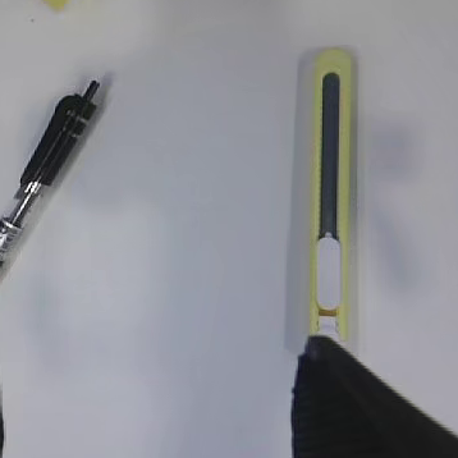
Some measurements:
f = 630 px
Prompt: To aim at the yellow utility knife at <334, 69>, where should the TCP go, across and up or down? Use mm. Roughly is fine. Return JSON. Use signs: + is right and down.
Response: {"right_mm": 80, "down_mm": -26}

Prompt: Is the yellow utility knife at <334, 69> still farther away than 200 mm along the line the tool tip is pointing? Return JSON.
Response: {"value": false}

